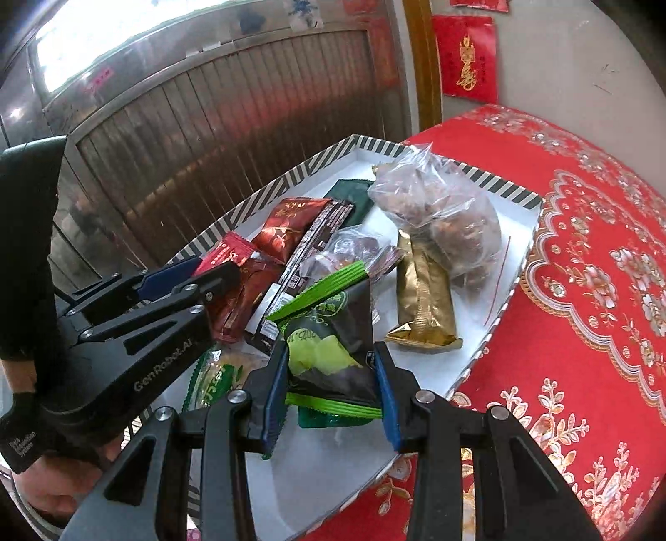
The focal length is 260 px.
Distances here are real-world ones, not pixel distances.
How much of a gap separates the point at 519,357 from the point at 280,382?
14.3 cm

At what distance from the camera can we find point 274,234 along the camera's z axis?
201 millimetres

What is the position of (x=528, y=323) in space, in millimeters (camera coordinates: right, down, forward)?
(136, 29, 136)

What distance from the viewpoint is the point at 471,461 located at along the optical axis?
98 mm

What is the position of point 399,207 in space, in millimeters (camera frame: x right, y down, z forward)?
(40, -42, 139)

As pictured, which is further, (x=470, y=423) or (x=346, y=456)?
(x=346, y=456)

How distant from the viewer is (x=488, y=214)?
13.8cm

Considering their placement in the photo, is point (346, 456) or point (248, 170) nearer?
point (346, 456)

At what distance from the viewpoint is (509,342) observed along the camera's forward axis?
13.3 centimetres

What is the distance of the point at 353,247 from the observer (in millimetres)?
155

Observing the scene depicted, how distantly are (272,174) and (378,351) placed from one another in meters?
0.436

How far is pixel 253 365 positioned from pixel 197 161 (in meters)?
0.360

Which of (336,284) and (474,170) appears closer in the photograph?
(336,284)

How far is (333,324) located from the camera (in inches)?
4.14

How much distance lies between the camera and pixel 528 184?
220 millimetres

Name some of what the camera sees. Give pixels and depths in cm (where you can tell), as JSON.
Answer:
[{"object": "gold packet", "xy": [423, 300], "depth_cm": 13.8}, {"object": "red patterned tablecloth", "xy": [583, 271]}, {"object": "tray", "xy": [491, 325]}]

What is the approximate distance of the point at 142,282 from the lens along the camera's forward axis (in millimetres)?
134

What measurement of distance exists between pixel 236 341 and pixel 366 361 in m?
0.095
